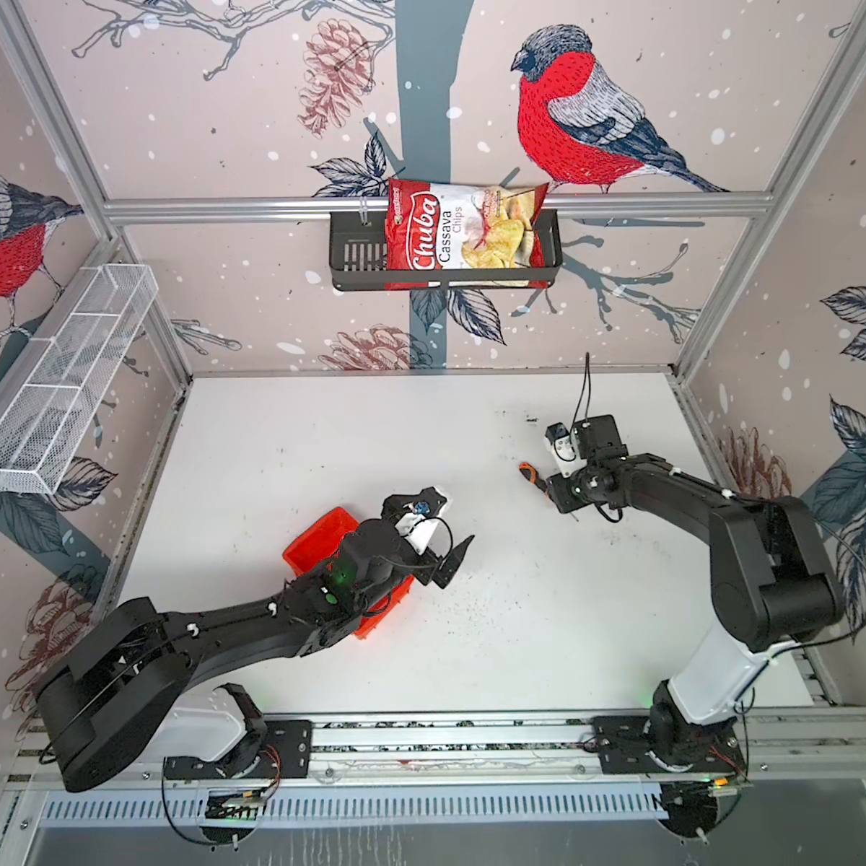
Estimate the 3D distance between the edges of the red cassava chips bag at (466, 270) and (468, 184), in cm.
13.5
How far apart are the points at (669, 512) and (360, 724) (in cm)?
53.7
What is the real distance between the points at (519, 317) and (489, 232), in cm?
31.7
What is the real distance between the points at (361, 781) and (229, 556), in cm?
43.5
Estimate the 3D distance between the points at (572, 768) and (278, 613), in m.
0.50
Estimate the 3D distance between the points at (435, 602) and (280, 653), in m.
0.38
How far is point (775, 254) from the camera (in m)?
0.99
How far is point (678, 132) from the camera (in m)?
0.88
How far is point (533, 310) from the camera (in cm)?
115.8
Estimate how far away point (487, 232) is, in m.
0.89
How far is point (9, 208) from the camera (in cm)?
75.8
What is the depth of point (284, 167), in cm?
92.0
